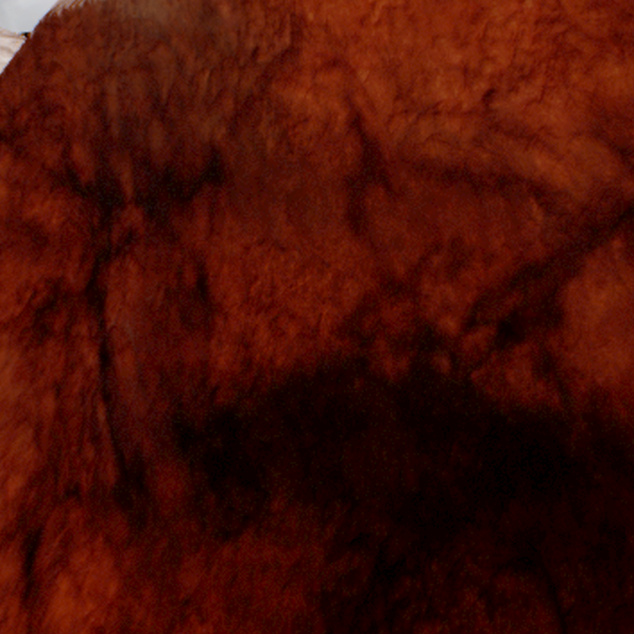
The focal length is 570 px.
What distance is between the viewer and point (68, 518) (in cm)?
284

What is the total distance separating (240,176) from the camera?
2146 millimetres

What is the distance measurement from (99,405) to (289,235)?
4.16ft

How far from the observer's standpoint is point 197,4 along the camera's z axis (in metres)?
2.09

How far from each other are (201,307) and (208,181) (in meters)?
0.49

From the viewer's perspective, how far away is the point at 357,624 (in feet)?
6.13

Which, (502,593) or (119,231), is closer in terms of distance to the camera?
(502,593)

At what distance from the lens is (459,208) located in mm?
1669

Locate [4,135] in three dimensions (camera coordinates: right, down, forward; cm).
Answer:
(-179, -107, 333)

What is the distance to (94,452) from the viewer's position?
2.71 m

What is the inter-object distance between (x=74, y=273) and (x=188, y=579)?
5.61 feet

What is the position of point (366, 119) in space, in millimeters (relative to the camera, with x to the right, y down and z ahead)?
(163, -656, 1797)

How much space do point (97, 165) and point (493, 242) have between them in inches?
82.7

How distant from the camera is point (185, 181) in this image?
7.59ft

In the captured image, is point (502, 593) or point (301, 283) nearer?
point (502, 593)

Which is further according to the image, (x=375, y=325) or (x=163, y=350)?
(x=163, y=350)

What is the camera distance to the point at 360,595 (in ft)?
6.14

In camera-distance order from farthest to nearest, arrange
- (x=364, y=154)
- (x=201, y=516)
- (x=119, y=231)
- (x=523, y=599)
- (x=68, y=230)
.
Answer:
(x=68, y=230)
(x=119, y=231)
(x=201, y=516)
(x=364, y=154)
(x=523, y=599)

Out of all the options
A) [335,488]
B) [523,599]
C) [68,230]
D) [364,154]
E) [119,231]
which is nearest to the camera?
[523,599]

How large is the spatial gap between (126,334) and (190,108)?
1.00 metres

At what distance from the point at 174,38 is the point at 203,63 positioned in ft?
0.65

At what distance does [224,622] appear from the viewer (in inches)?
85.0

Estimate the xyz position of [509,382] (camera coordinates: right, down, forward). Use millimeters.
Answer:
(547, 174, 1630)
